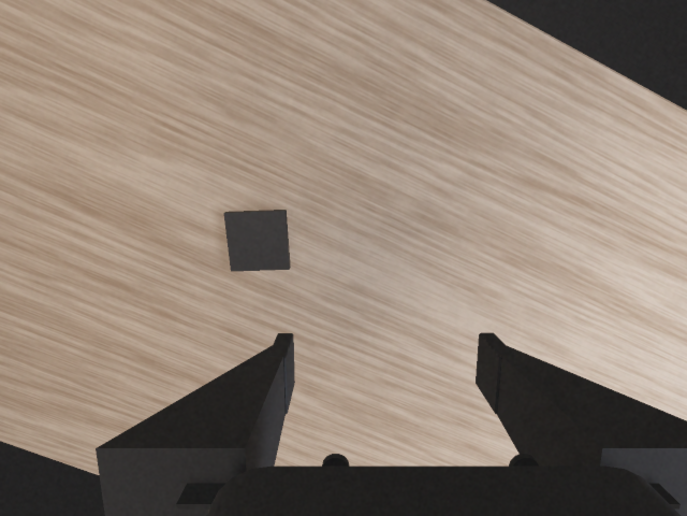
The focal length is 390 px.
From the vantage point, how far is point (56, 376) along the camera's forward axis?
14.94 inches

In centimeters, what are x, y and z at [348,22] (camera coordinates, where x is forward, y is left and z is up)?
(29.5, -0.4, 17.9)

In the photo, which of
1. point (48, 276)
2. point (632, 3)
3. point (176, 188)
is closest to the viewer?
point (176, 188)

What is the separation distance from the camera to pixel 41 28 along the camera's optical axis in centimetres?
29.7

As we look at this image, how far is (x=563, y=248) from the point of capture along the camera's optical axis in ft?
1.126

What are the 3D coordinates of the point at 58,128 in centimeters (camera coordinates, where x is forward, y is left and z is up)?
(31.7, 23.2, 10.5)

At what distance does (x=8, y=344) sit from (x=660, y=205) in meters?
0.606

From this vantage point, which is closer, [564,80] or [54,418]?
[564,80]

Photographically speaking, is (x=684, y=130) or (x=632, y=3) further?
(x=632, y=3)

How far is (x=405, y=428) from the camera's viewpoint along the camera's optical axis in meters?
0.395

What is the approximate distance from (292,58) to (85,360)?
1.105 feet

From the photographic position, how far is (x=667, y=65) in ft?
3.710

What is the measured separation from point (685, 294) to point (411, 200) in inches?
10.53

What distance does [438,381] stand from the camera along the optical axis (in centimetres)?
38.0

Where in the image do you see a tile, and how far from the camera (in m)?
(258, 240), 0.334 m

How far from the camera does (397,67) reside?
0.997ft

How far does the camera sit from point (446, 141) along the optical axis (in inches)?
12.55

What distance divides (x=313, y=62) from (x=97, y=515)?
2022 millimetres
